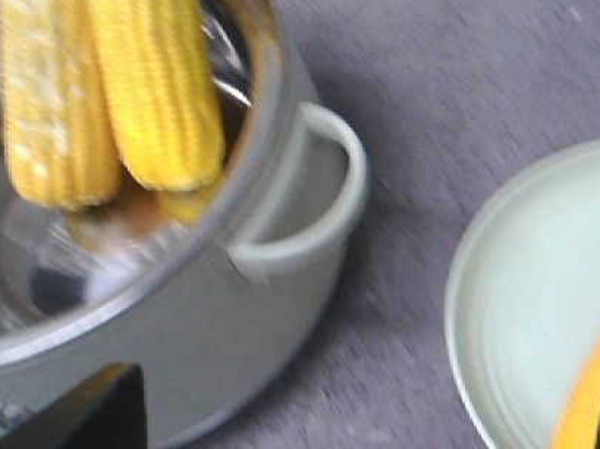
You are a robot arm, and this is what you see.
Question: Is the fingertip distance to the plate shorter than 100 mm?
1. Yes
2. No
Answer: 2

